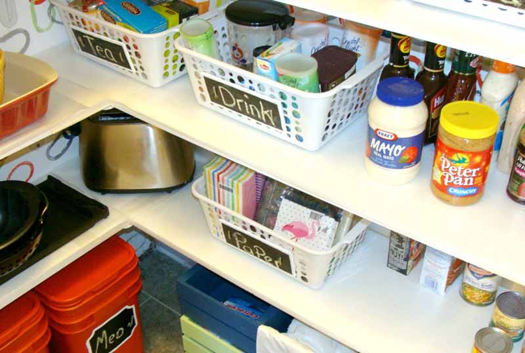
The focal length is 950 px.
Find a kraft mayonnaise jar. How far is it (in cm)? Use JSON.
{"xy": [395, 131], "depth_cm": 152.7}
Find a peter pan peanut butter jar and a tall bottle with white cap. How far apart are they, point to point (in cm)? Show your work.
Peter pan peanut butter jar: pixel (463, 152), depth ~ 147.7 cm
Tall bottle with white cap: pixel (499, 94), depth ~ 156.1 cm
Offset across the image ~ 12.4 cm
Depth offset = 156.1 - 147.7 = 8.4 cm
Straight-line distance = sqrt(offset across the image**2 + depth offset**2) = sqrt(12.4**2 + 8.4**2) = 15.0 cm
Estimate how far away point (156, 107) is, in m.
1.842
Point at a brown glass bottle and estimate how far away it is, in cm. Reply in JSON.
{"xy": [434, 86], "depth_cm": 162.1}
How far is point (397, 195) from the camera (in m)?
1.590
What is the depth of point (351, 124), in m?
1.774
